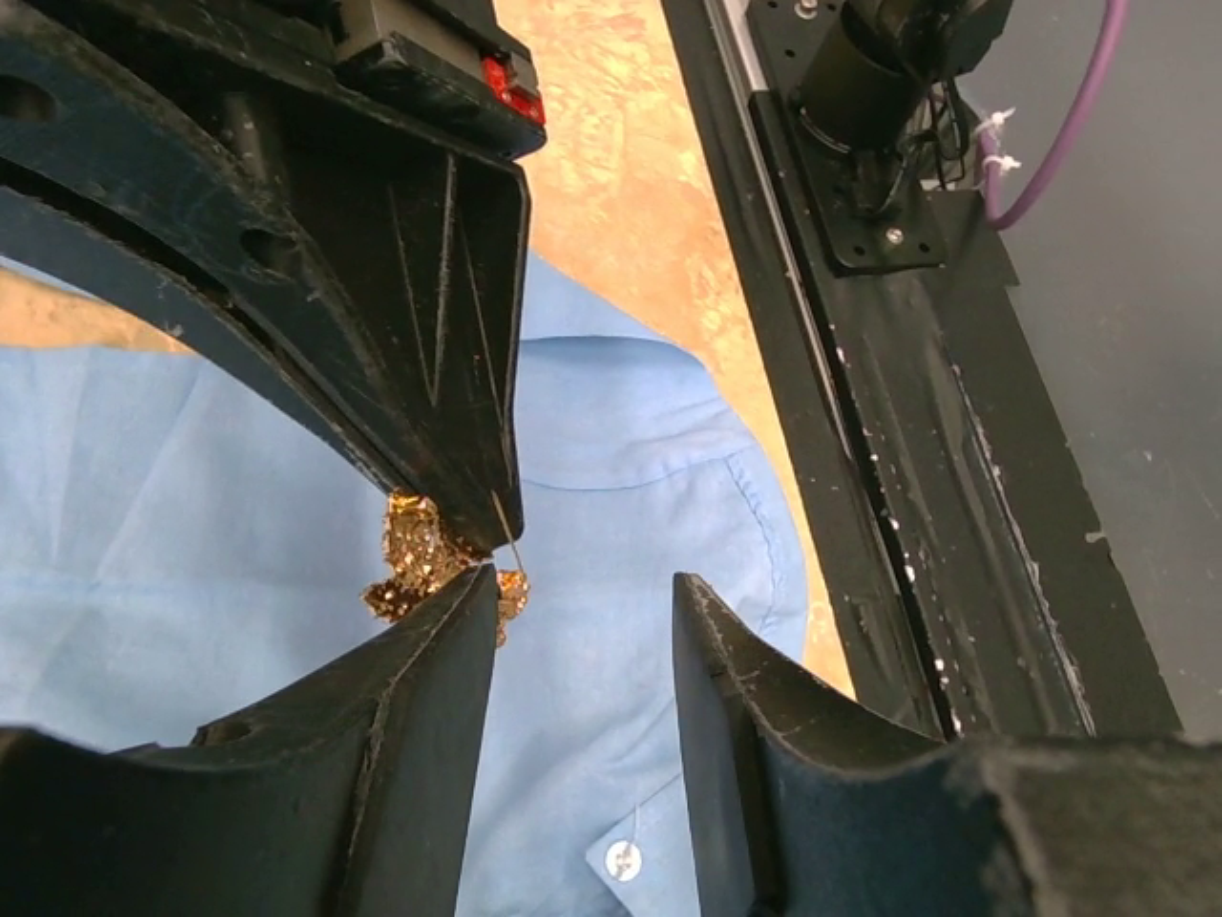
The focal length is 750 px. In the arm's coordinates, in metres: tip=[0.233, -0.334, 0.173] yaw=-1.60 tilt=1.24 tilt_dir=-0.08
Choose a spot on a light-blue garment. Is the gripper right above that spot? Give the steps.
Light-blue garment: at (188, 543)
Where the gripper would land: (538, 674)
Error right in the picture ≈ -0.134 m
Error up in the picture ≈ 0.047 m
Picture right, in the arm's axes = (cos(yaw), sin(yaw)) = (cos(-1.60), sin(-1.60)) = (-0.029, -1.000)
Picture up, in the arm's axes = (-sin(yaw), cos(yaw)) = (1.000, -0.029)
Move = error right × picture right + error up × picture up = -0.134 × (-0.029, -1.000) + 0.047 × (1.000, -0.029) = (0.051, 0.133) m
New position = tip + move = (0.233, -0.334) + (0.051, 0.133) = (0.284, -0.201) m
Distance to move = √(0.051² + 0.133²) = 0.142 m
Lined up (within 0.02 m)? 0.142 ≥ 0.02, so no
